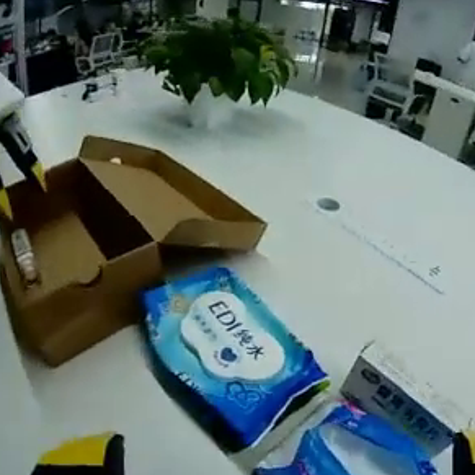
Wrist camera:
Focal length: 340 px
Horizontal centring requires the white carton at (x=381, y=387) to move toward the left.
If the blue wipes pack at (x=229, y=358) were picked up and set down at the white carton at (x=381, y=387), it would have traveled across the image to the right.
